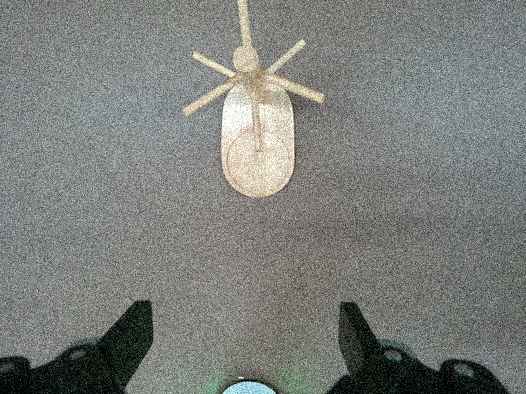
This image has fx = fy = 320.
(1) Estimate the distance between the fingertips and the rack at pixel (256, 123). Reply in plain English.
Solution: Distance from the fingertips to the rack at pixel (256, 123): 356 mm.
